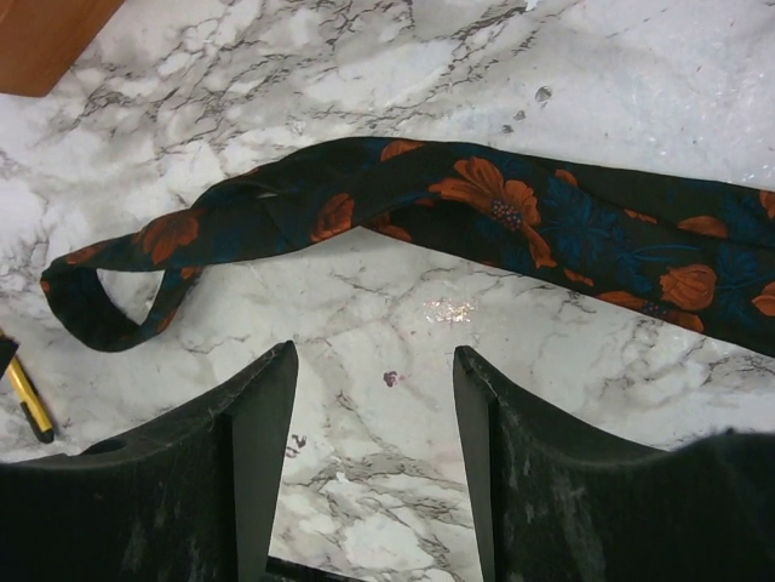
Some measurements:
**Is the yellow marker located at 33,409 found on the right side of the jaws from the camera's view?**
Nope.

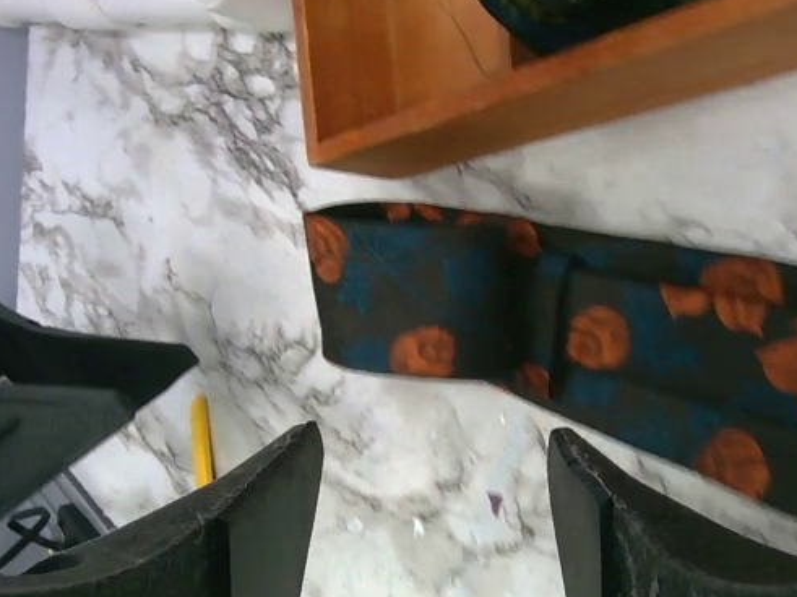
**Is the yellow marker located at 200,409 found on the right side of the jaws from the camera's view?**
Nope.

